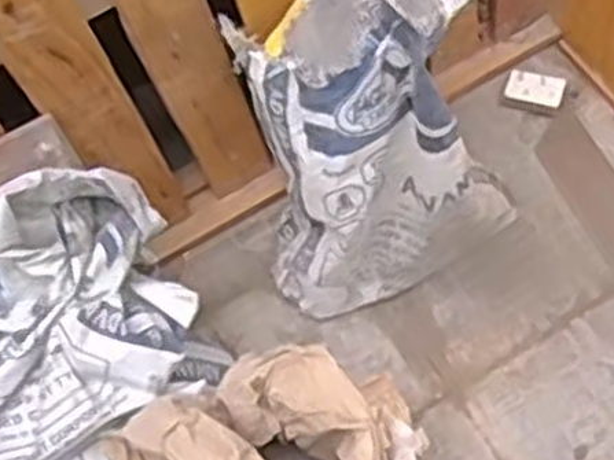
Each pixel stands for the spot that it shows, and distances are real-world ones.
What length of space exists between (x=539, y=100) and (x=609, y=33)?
0.147 meters

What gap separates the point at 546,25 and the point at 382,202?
46.8 centimetres

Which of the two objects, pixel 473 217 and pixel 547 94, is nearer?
pixel 473 217

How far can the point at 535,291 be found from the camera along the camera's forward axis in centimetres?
146.7

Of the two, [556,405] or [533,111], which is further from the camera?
[533,111]

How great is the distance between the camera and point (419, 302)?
1471 mm

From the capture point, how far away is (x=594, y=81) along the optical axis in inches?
62.23

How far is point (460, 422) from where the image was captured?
1.388m

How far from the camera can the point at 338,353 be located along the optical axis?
1471 mm

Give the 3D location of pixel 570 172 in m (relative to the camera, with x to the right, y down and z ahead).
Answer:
(0.400, -0.088, 1.548)

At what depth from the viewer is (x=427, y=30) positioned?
1096 millimetres

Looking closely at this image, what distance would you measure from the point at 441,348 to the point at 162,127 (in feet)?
1.585

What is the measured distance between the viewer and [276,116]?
119.7cm

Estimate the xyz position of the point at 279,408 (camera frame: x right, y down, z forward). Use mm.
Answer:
(-31, 205, 1186)

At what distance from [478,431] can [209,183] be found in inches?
20.15

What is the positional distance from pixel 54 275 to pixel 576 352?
705 mm

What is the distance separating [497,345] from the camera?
1.440m

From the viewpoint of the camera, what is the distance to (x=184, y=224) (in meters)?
1.532

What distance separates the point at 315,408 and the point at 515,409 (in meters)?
0.358

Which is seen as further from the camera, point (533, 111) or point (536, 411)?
point (533, 111)

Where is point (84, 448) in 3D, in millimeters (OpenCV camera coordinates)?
(-258, 255, 1222)

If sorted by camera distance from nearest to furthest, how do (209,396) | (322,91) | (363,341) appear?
1. (322,91)
2. (209,396)
3. (363,341)

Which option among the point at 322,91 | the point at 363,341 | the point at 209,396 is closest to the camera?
the point at 322,91
